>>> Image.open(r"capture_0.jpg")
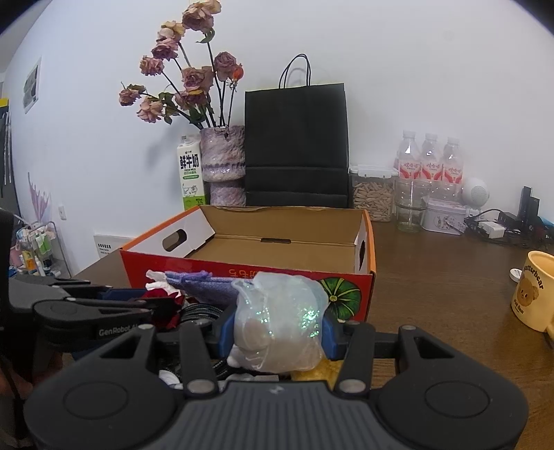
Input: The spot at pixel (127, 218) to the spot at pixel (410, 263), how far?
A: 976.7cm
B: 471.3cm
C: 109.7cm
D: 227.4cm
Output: C: 109.7cm
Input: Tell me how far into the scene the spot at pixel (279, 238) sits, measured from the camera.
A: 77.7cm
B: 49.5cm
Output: B: 49.5cm
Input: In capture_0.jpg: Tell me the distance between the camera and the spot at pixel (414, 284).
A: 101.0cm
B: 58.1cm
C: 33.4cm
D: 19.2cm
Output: C: 33.4cm
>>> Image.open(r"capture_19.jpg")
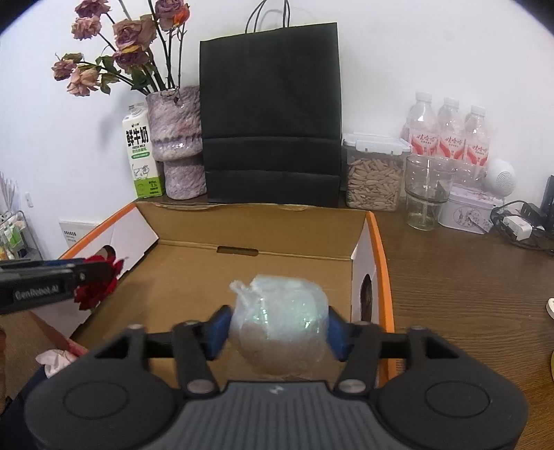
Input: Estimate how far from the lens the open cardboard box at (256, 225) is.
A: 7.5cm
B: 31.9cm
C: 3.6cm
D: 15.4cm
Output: B: 31.9cm
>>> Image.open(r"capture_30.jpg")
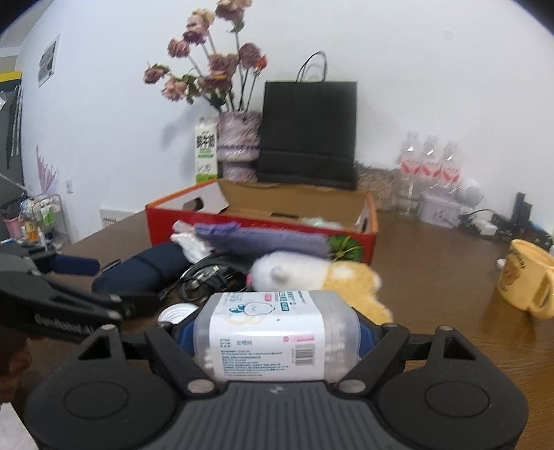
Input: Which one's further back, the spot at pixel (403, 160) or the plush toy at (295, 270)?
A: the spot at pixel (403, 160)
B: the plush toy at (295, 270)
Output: A: the spot at pixel (403, 160)
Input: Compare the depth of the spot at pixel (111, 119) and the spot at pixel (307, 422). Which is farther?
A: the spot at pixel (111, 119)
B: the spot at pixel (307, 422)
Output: A: the spot at pixel (111, 119)
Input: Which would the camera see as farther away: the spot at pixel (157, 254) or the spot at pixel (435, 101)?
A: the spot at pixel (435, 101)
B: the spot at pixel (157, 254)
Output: A: the spot at pixel (435, 101)
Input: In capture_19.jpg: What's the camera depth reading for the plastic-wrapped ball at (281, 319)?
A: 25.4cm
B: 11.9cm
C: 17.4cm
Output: B: 11.9cm
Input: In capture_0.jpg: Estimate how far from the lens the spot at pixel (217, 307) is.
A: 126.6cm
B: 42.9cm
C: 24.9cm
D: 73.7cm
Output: C: 24.9cm
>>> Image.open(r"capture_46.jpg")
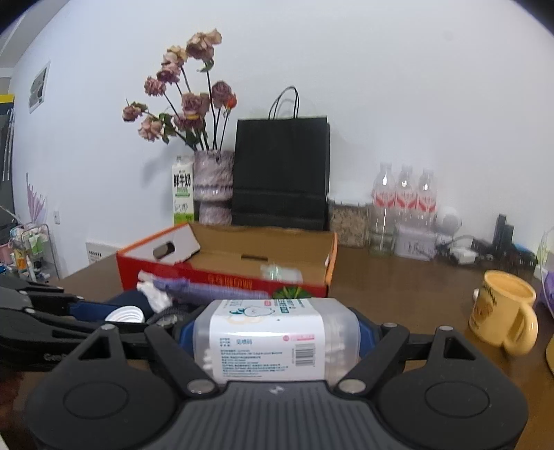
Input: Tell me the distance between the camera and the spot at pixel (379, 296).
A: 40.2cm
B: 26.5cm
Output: A: 40.2cm
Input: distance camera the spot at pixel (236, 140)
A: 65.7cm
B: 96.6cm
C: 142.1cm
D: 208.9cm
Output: A: 65.7cm
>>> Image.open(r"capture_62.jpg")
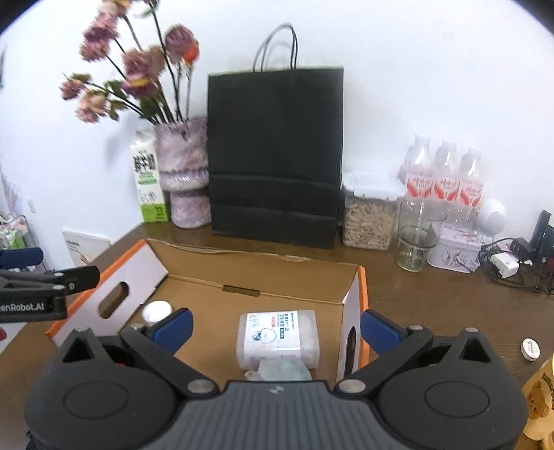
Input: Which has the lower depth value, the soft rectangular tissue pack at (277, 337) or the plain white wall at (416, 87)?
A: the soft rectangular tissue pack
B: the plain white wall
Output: A: the soft rectangular tissue pack
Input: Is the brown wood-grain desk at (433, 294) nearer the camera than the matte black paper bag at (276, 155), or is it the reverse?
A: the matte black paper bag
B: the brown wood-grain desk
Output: B: the brown wood-grain desk
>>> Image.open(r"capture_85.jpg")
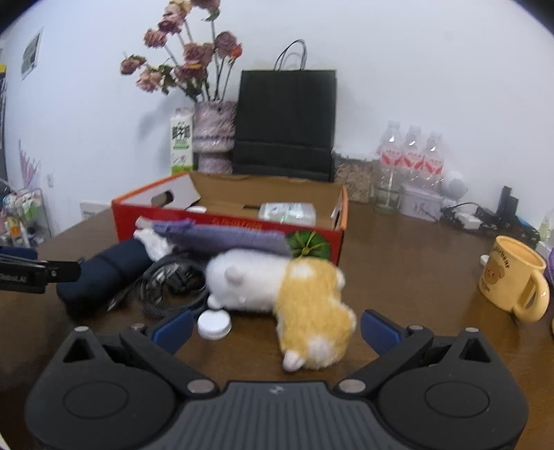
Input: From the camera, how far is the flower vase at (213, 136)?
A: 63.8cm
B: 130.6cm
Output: A: 63.8cm
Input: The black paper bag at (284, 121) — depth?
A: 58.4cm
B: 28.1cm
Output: A: 58.4cm
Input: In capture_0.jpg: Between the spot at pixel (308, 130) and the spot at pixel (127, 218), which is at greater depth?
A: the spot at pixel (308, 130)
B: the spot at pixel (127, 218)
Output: B: the spot at pixel (127, 218)
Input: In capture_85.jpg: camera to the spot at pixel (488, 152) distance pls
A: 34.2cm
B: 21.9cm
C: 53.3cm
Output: C: 53.3cm
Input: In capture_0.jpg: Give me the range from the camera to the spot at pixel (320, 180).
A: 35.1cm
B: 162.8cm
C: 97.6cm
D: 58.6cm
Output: D: 58.6cm
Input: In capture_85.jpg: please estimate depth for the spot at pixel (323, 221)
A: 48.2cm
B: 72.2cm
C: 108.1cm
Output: A: 48.2cm
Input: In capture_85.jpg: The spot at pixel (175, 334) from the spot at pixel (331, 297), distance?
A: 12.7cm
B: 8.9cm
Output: A: 12.7cm
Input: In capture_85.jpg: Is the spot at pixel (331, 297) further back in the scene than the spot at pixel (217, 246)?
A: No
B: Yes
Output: A: No
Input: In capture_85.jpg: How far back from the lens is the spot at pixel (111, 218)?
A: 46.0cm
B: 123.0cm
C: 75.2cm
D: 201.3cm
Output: A: 46.0cm
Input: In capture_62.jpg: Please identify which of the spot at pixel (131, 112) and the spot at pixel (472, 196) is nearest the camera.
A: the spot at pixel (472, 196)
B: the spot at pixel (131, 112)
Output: A: the spot at pixel (472, 196)
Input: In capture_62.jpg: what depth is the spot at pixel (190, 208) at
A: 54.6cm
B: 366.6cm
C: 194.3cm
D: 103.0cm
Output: A: 54.6cm
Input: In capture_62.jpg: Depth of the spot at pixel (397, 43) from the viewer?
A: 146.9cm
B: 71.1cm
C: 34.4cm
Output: C: 34.4cm
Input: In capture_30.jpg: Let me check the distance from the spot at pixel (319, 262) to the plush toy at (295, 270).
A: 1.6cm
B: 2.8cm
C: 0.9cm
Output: B: 2.8cm
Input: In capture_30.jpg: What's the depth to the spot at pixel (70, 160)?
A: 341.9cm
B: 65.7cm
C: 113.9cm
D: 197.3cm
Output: C: 113.9cm
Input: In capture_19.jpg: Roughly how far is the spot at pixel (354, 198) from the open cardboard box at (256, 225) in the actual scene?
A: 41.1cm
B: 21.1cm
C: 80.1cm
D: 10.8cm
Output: B: 21.1cm
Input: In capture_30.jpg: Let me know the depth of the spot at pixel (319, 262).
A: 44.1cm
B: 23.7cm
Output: B: 23.7cm
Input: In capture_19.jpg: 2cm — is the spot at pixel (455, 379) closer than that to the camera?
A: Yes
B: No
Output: B: No
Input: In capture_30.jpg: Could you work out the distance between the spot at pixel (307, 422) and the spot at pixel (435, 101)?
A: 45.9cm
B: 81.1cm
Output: B: 81.1cm
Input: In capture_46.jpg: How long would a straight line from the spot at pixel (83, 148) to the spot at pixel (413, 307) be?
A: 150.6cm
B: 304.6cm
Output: A: 150.6cm
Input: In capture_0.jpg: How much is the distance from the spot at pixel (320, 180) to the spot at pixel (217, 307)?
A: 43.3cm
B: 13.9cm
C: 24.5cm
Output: A: 43.3cm
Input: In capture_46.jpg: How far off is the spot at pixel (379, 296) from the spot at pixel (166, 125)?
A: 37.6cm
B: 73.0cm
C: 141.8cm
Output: B: 73.0cm
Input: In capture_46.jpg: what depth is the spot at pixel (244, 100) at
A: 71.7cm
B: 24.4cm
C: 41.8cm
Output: A: 71.7cm
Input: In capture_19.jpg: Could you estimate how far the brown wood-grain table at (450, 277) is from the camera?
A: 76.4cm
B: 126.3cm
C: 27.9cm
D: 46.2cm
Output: C: 27.9cm
